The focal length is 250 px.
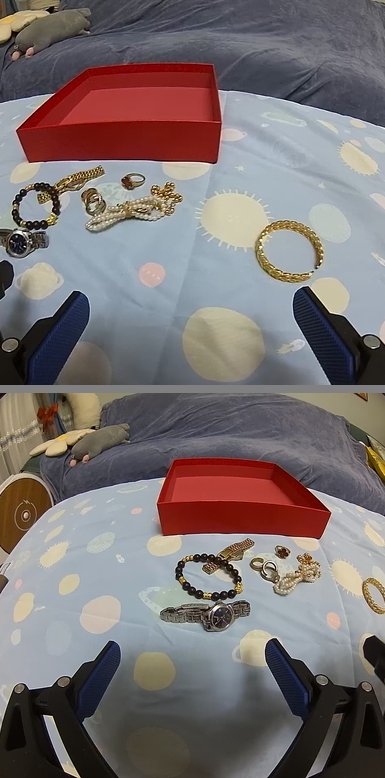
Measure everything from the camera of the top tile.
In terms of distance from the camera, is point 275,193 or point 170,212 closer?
point 170,212

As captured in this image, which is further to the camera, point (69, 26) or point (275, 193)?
point (69, 26)

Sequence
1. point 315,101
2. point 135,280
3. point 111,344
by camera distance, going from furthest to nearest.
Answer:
point 315,101, point 135,280, point 111,344

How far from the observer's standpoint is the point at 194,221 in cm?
20.9

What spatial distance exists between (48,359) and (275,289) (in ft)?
0.498

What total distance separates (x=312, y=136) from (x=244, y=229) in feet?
0.687

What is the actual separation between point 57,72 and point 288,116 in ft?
3.082

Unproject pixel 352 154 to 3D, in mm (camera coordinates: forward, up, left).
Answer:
(299, 60, -224)

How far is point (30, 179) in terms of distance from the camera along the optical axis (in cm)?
24.8

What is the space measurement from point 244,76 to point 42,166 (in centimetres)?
73.4

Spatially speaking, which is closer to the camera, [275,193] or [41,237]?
[41,237]

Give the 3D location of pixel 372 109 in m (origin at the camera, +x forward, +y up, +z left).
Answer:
(0.745, 0.338, -0.690)

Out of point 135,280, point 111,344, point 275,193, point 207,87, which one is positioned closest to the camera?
point 111,344

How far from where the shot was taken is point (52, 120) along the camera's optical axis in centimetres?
31.9

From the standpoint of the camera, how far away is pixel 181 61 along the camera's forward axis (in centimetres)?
79.8

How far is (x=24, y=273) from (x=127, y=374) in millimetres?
117

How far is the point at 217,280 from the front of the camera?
0.169 m

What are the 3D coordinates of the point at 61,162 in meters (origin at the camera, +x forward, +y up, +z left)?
(0.269, 0.039, 0.156)

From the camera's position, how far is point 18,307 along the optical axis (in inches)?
5.50

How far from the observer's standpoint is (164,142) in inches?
9.99

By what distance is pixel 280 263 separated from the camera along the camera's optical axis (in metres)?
0.180

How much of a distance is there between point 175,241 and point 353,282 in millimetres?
153

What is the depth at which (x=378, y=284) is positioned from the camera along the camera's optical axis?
0.161 metres
